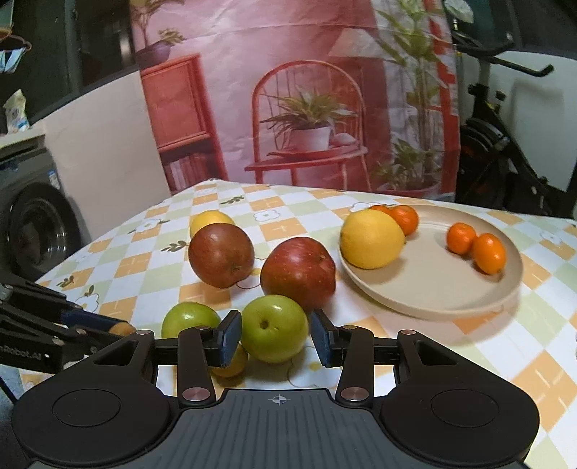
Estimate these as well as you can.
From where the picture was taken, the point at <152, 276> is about 316mm away.
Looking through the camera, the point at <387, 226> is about 227mm away.
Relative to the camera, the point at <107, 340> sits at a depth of 141mm.
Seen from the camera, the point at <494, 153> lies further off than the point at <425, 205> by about 511mm.
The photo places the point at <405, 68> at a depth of 781mm.
